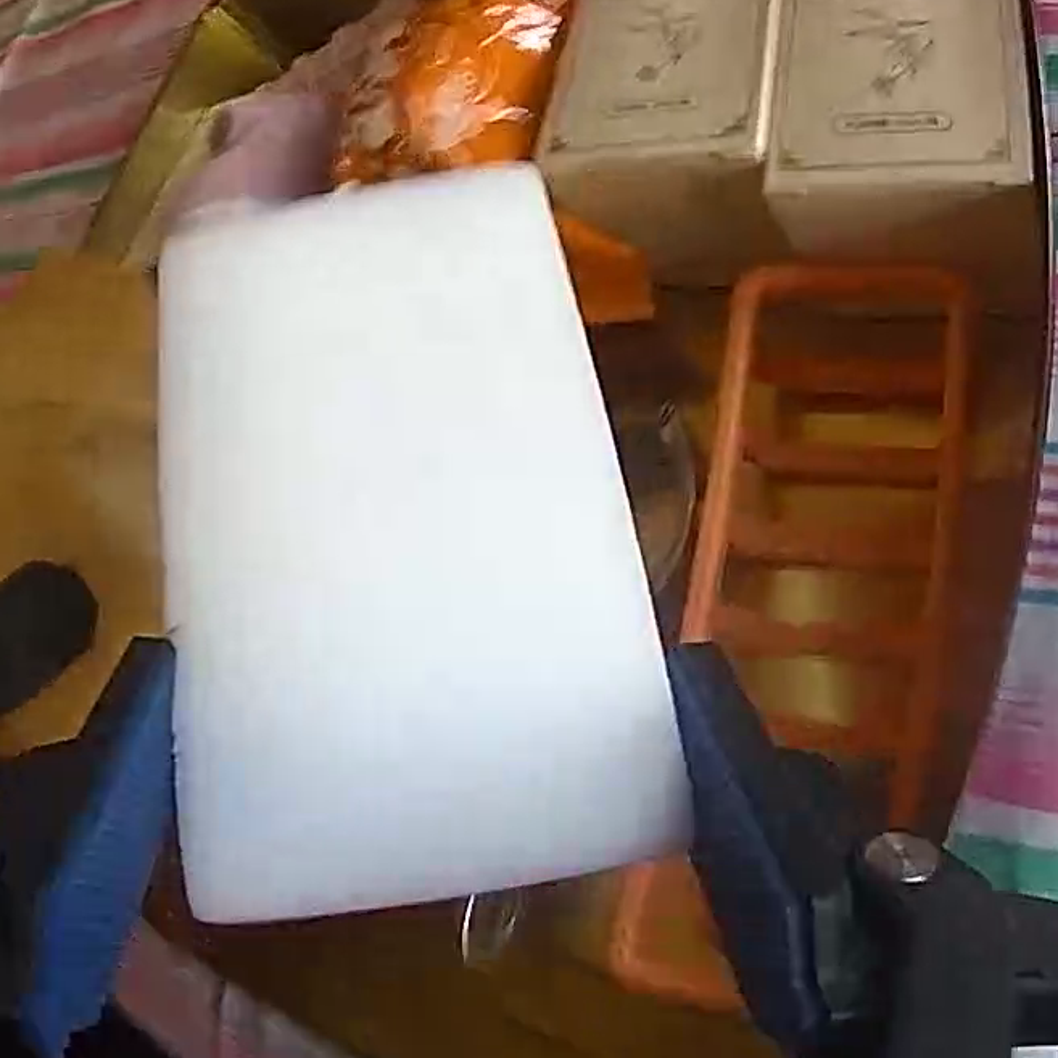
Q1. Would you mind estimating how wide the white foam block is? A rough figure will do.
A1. Approximately 6 centimetres.

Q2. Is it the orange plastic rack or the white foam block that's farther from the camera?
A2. The orange plastic rack.

